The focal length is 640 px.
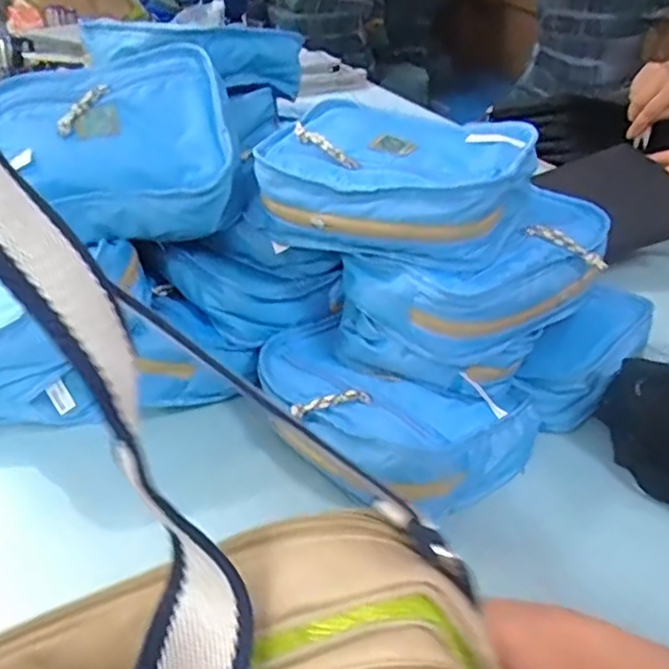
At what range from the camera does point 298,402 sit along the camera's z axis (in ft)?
1.749

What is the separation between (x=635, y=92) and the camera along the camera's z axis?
3.074 feet

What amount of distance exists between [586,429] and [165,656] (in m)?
0.482

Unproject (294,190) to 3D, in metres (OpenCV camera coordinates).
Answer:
(-0.032, -0.117, 0.524)

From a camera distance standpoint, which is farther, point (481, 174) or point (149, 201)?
point (149, 201)

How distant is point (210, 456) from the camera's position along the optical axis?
56.4 cm

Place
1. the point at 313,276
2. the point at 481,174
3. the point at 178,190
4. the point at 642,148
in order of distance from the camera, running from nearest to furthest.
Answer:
the point at 481,174 → the point at 178,190 → the point at 313,276 → the point at 642,148

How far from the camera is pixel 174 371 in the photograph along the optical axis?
1.826ft

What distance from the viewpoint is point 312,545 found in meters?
0.213

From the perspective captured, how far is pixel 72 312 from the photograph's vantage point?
161 mm

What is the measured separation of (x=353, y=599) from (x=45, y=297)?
0.132 meters

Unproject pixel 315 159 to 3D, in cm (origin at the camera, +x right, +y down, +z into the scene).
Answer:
(-1.6, -14.4, 53.1)

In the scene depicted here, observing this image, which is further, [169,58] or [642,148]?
[642,148]

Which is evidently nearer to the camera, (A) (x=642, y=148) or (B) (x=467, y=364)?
(B) (x=467, y=364)

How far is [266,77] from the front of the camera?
70.5 centimetres

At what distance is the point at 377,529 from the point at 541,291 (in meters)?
0.338

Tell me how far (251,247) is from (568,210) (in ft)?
0.976

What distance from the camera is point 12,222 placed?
162mm

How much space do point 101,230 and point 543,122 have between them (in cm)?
94.0

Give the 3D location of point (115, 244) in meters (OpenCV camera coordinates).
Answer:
(-0.189, -0.078, 0.555)

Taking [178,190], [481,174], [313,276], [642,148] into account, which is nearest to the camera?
[481,174]

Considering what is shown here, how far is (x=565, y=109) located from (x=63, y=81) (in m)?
0.861

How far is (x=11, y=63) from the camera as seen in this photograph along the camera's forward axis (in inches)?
40.53
